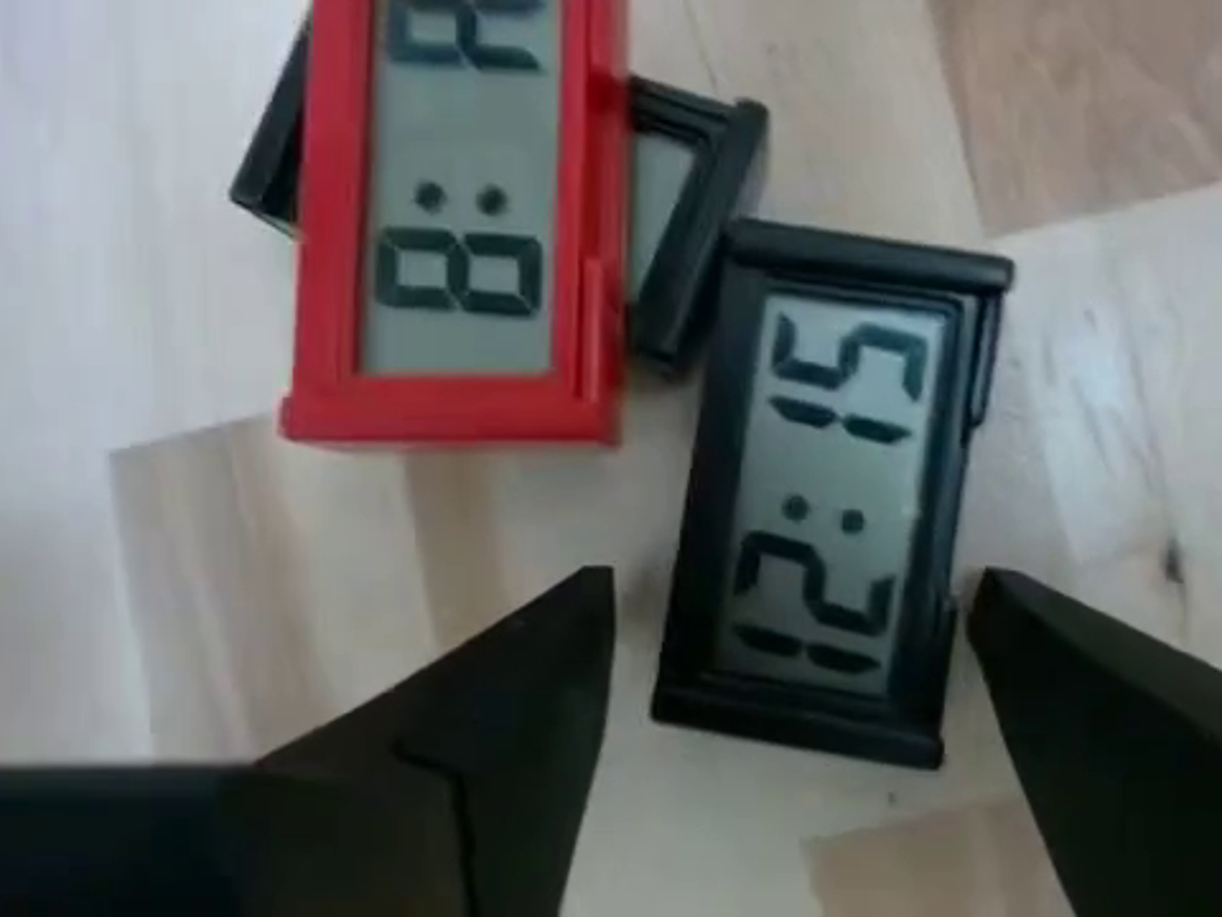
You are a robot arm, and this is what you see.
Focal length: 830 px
For a 7 centimetres opening, is the black-framed digital clock @ 849,380 narrow enough?
[A] No
[B] Yes

B

How far from the camera would you say the black-framed digital clock @ 849,380 is?
[A] 10 centimetres
[B] 5 centimetres

A

How long is the black-framed digital clock @ 849,380 at its longest point?
[A] 6 centimetres
[B] 4 centimetres
[C] 9 centimetres

A

